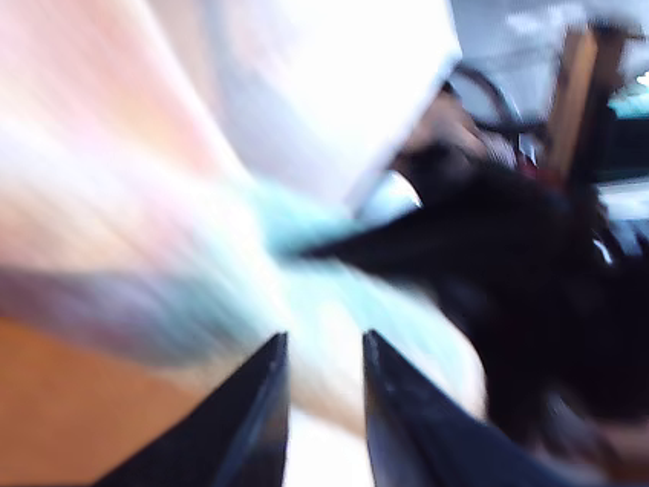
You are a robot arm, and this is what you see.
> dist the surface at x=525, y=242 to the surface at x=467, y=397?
About 0.051 m
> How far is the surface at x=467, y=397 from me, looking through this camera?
About 0.214 m
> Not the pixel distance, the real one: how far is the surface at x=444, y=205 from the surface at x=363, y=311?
About 0.046 m
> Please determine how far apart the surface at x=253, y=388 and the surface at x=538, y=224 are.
About 0.121 m
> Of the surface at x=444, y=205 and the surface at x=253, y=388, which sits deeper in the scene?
The surface at x=444, y=205
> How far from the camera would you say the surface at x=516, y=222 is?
About 0.205 m
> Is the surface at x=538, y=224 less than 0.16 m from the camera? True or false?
False
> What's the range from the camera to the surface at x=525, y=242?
About 0.201 m
